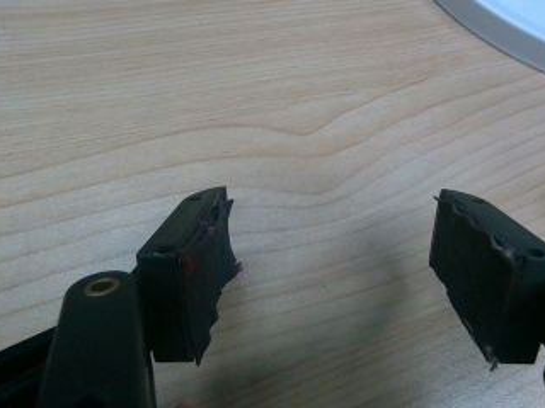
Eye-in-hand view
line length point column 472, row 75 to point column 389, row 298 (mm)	107
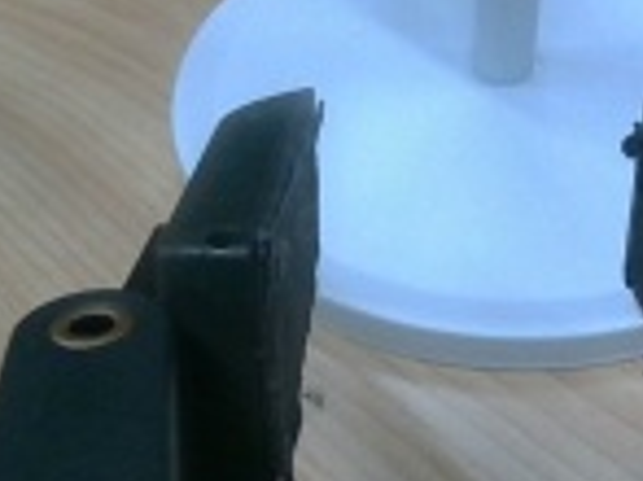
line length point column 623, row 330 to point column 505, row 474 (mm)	44
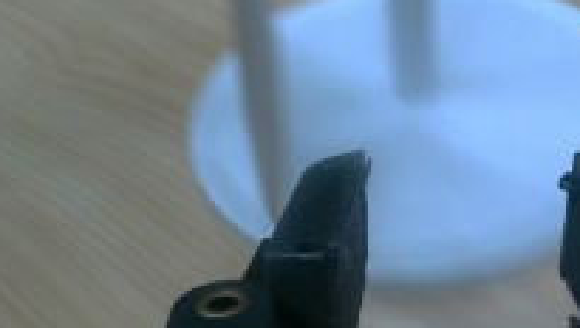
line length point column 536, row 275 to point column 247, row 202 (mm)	116
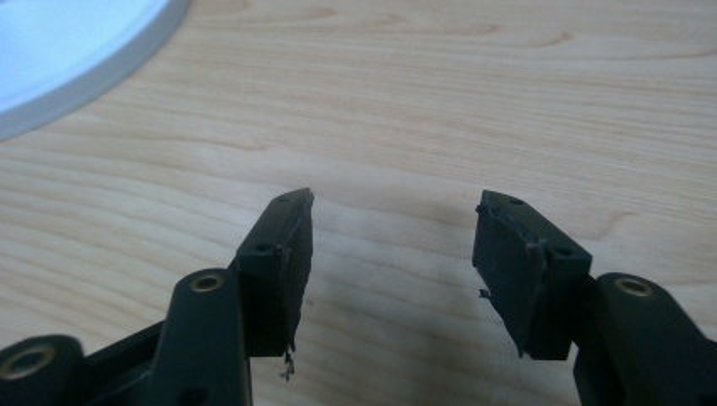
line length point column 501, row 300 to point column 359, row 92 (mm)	111
